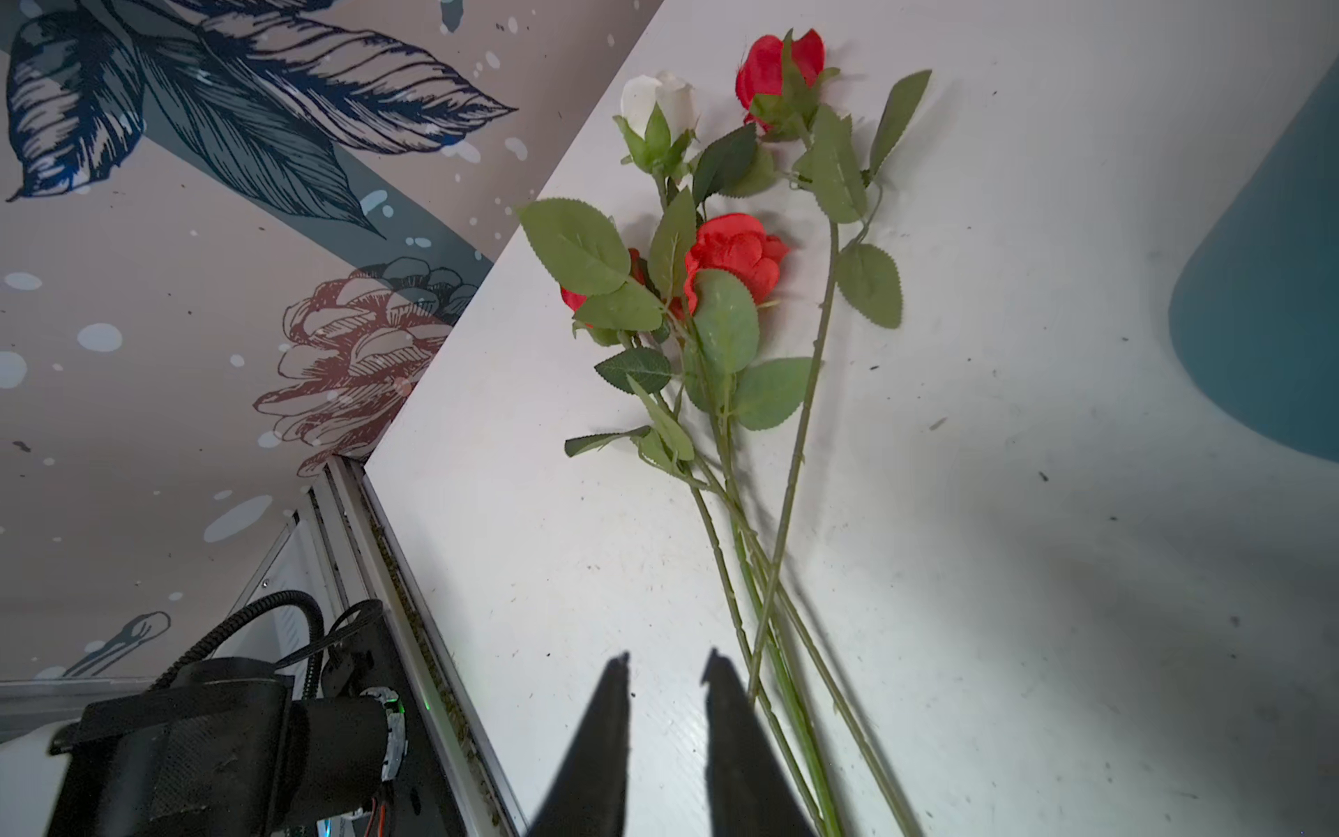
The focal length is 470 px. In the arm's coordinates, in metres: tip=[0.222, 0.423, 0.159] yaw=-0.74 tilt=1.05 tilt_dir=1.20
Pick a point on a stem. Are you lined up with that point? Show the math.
Stem: pixel (797, 457)
Going straight down, the gripper lands at: (841, 671)
Offset right in the image: about -0.005 m
Offset up in the image: about 0.093 m
Image right, in the arm's axes = (cos(yaw), sin(yaw)) = (cos(-0.74), sin(-0.74)) = (0.738, -0.674)
Image up, in the arm's axes = (-sin(yaw), cos(yaw)) = (0.674, 0.738)
Move = offset right * image right + offset up * image up = -0.005 * (0.738, -0.674) + 0.093 * (0.674, 0.738) = (0.059, 0.072) m
New position = tip + move = (0.222, 0.423) + (0.059, 0.072) = (0.281, 0.495) m
Distance to move = sqrt(0.059^2 + 0.072^2) = 0.093 m
Lined up (within 0.02 m)? 0.093 >= 0.02, so no
